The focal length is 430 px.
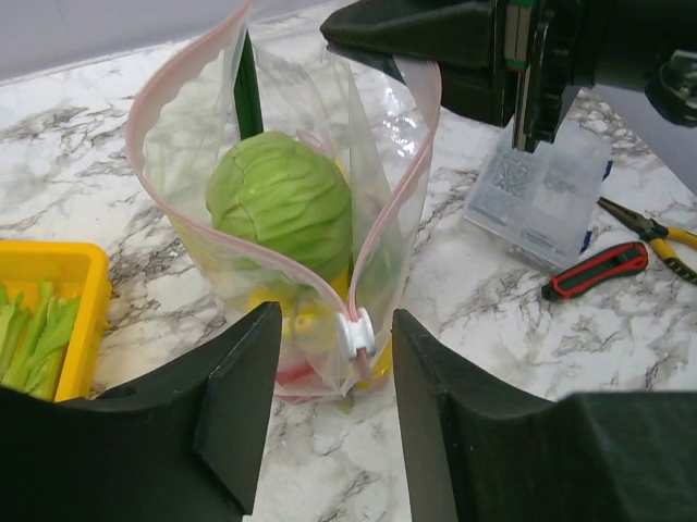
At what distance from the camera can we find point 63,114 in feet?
1.672

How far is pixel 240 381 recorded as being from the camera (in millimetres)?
99

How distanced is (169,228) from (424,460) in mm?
441

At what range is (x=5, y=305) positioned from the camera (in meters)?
0.402

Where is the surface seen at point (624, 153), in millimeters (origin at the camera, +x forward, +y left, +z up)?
(595, -385, 159)

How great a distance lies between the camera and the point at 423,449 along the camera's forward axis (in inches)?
3.35

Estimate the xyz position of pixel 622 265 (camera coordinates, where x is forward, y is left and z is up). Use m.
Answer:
(0.494, -0.317, 0.000)

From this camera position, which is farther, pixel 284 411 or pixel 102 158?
pixel 102 158

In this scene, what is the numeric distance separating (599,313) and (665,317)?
0.084 metres

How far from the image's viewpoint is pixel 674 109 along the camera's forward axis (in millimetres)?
142

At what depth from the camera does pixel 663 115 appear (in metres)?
0.146

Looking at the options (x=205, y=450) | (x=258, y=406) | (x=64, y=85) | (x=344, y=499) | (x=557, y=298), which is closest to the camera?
(x=205, y=450)

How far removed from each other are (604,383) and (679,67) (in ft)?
1.315

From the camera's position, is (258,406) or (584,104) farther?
(584,104)

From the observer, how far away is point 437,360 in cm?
9.5

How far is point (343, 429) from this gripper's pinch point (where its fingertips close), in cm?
28.4

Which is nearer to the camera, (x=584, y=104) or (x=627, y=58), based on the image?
(x=627, y=58)

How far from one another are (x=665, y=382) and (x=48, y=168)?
72.4 cm

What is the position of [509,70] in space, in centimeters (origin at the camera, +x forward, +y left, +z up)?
(15.1, -5.6, 7.0)

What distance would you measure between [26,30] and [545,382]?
0.708m

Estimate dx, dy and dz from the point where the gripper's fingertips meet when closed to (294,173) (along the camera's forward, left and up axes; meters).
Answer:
(0.074, 0.023, 0.067)

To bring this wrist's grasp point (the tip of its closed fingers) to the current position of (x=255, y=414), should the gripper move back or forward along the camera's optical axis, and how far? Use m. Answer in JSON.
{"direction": "back", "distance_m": 0.036}

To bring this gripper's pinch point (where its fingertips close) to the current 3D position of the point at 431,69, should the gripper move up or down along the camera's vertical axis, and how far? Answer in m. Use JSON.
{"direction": "up", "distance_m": 0.096}

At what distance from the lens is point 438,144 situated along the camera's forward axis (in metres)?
0.560

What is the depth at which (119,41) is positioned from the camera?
0.558 m

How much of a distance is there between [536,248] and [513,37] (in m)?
0.365

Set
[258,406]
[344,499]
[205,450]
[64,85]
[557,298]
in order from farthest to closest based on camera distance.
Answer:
[64,85] → [557,298] → [344,499] → [258,406] → [205,450]
